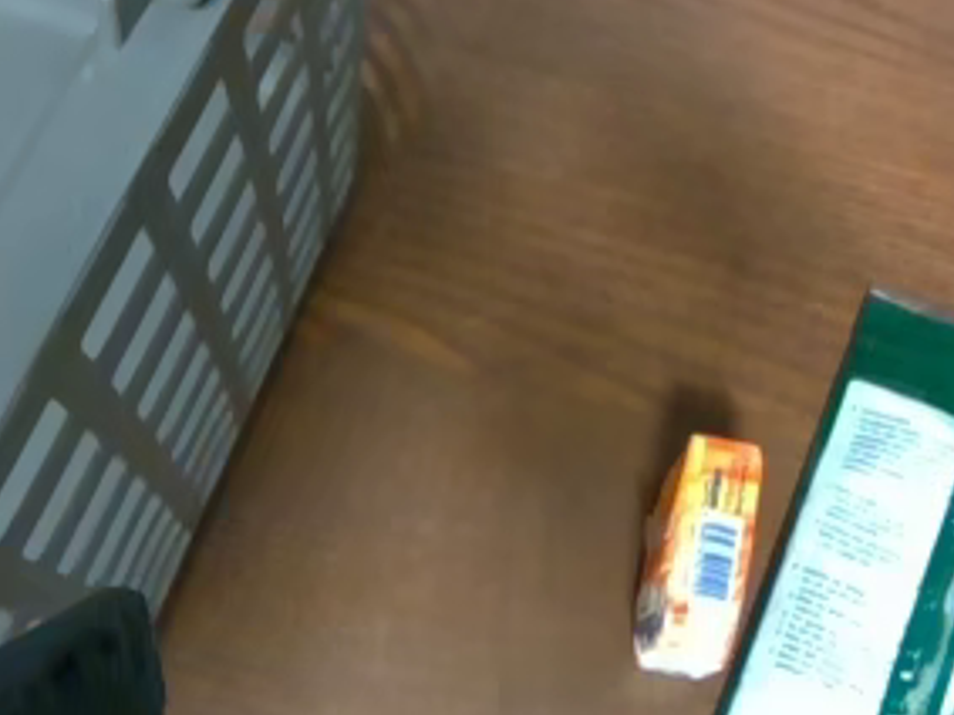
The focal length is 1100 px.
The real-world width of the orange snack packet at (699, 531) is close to 4 centimeters.
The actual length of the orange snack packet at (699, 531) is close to 8 centimeters.
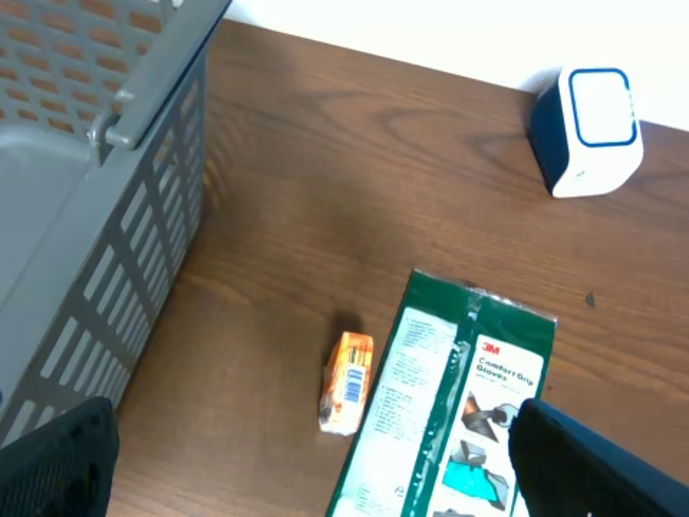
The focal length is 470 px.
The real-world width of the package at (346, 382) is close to 3 centimeters.
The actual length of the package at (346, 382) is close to 8 centimeters.
